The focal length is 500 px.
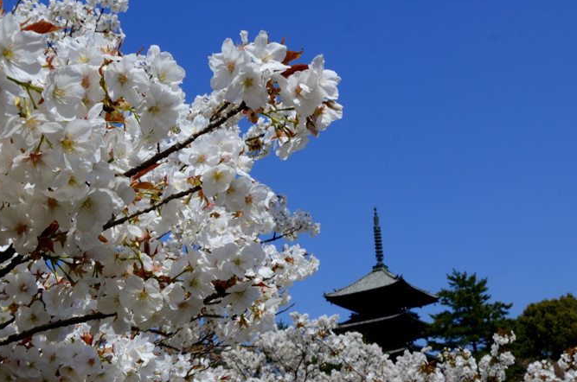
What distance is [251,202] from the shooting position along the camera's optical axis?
1671 mm

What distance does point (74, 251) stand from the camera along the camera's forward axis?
4.33 ft

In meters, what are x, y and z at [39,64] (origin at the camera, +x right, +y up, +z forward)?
(-0.53, 0.27, 1.04)

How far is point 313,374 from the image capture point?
1224 centimetres

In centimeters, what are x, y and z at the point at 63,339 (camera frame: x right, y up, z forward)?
(-85, -56, 181)

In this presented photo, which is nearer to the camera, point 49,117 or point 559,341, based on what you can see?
point 49,117

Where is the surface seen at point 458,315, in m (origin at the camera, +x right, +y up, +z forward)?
(10.92, -8.08, 33.22)

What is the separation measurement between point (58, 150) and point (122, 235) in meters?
0.54

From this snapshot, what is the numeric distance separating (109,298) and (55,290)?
0.24 metres

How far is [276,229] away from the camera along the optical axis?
8.25 meters

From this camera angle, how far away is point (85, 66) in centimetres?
129

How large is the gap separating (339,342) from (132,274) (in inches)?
384

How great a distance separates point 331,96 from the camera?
1.49 metres

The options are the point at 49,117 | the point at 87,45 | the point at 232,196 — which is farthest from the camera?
the point at 232,196

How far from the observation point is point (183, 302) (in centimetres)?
171

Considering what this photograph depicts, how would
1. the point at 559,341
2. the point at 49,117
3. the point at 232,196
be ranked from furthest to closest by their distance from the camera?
the point at 559,341 → the point at 232,196 → the point at 49,117

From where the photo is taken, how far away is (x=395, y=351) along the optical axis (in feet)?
91.1

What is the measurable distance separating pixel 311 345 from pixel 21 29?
11.1 metres

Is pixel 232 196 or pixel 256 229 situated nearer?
pixel 232 196

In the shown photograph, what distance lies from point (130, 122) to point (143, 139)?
0.07m

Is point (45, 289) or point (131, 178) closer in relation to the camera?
point (131, 178)

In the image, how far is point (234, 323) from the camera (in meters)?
2.17

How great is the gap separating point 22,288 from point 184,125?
0.84 m
